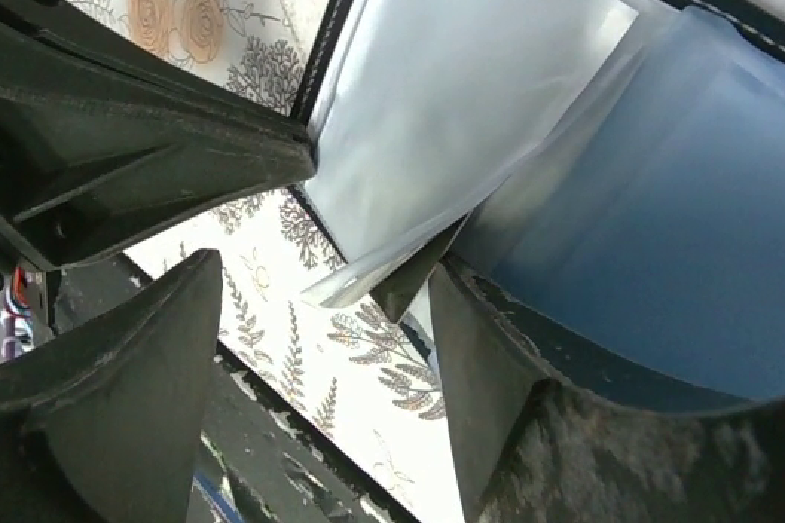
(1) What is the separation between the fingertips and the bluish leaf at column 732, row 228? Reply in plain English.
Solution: The straight-line distance between the gripper tips and the bluish leaf at column 732, row 228 is 8 centimeters.
